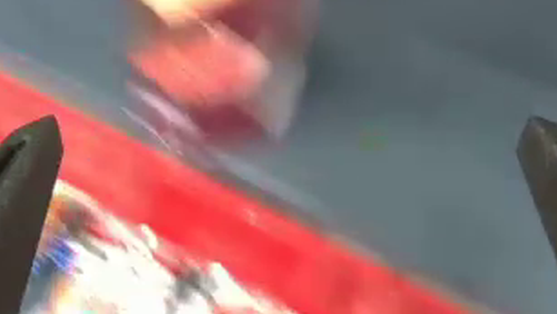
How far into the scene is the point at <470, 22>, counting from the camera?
It's about 352 millimetres away.
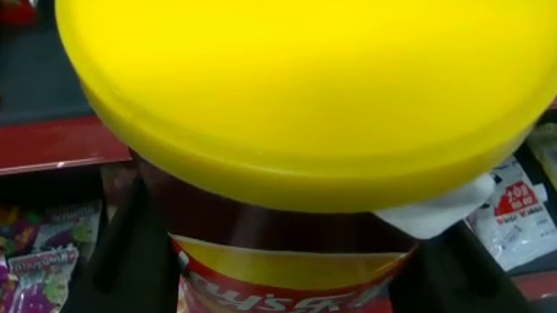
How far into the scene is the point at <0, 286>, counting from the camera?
It's about 700 millimetres away.
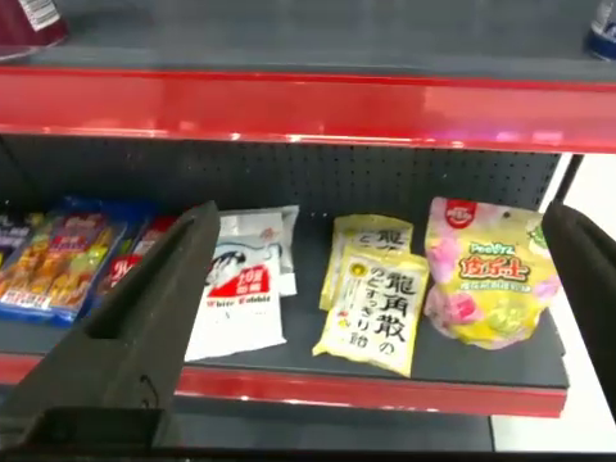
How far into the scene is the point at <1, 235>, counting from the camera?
It's about 788 millimetres away.
